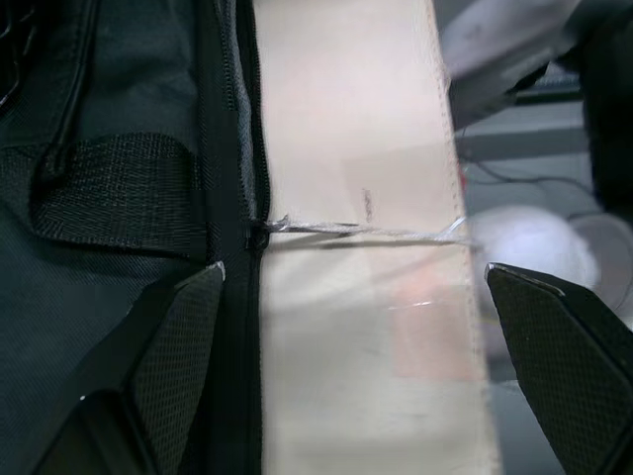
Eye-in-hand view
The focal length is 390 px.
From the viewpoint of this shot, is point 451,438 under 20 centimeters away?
yep
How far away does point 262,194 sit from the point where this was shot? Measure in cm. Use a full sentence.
Point 262,194 sits 12.5 centimeters from the camera.
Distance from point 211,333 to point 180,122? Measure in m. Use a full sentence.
Measured in 3D, the distance from point 180,122 to point 211,333 is 0.068 meters.
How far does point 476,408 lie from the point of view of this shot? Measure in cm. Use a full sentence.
The z-distance from the camera to point 476,408 is 10.5 centimeters.
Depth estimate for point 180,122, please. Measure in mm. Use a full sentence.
Seen from the camera, point 180,122 lies at a depth of 120 millimeters.
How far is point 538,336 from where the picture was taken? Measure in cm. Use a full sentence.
Point 538,336 sits 7.9 centimeters from the camera.
